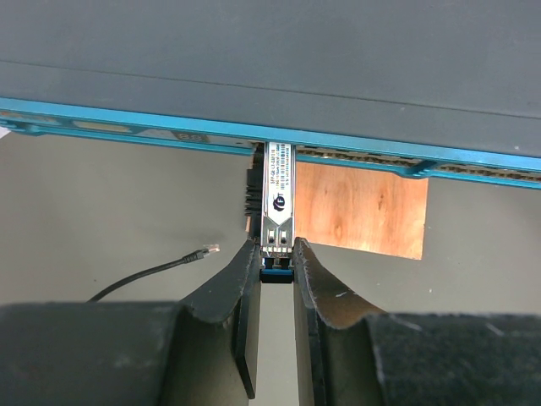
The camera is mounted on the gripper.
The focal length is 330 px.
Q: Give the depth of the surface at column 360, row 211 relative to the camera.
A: 42.0 centimeters
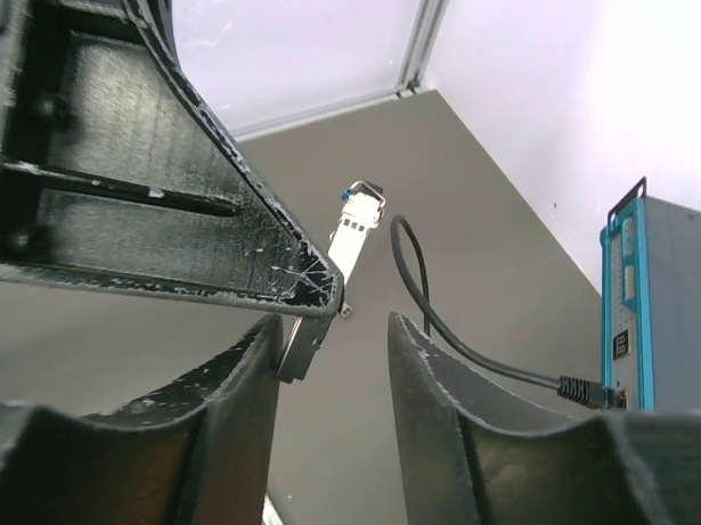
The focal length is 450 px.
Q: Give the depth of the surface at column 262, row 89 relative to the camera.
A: 67.9 centimeters
